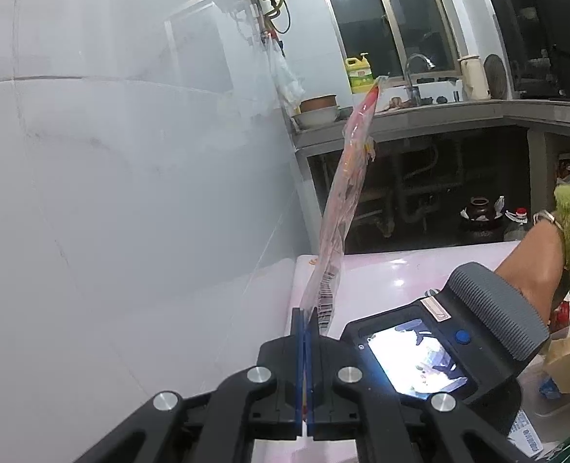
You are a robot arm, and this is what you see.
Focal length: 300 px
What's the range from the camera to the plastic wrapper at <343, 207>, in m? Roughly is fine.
0.13m

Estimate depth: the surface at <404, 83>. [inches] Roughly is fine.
59in

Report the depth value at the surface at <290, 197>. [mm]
913mm

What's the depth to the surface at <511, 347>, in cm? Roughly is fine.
14cm

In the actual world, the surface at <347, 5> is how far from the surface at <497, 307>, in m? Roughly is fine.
1.98m

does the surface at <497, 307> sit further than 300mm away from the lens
no

